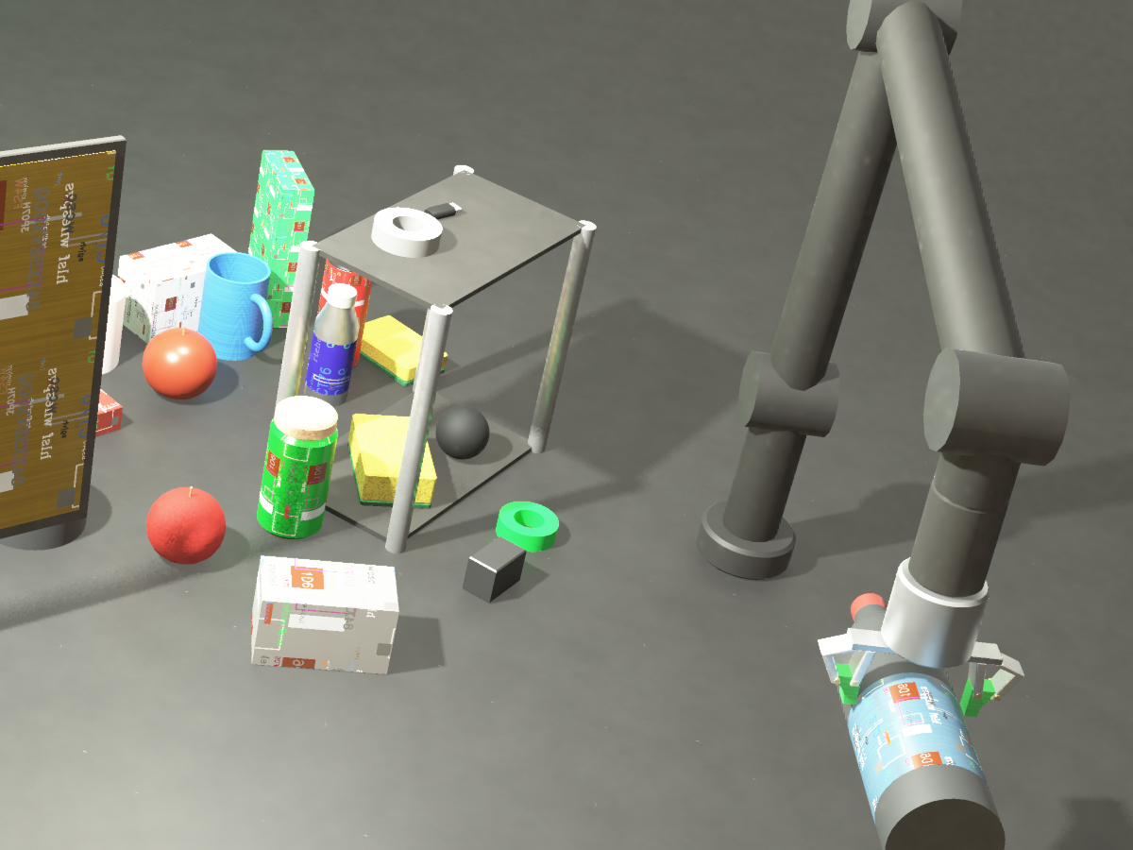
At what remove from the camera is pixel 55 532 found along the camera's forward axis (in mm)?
2095

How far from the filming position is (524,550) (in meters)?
2.187

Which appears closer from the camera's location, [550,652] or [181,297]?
[550,652]

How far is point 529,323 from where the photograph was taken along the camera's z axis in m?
2.657

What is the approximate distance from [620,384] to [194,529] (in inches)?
25.84

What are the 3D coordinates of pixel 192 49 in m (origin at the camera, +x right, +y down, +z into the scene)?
(-0.525, -0.526, 3.133)

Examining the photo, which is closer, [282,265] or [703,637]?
[703,637]

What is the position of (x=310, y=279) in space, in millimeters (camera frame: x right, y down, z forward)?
(-245, -139, 2137)

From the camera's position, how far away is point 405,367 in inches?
97.12

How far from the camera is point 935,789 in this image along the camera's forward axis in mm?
1608

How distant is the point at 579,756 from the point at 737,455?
0.589 metres

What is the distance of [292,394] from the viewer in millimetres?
2204

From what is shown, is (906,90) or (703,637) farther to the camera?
(703,637)

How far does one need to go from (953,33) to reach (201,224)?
107.1 cm

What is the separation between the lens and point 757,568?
2.281m

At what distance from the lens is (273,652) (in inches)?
79.23

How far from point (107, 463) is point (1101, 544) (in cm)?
108.9
